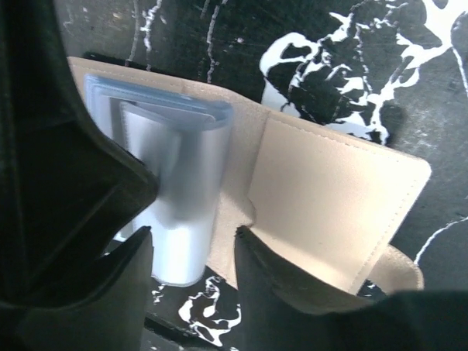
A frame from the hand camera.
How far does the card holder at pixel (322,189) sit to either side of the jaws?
right by 5.5 cm
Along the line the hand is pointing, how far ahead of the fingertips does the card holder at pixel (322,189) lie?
0.8 cm
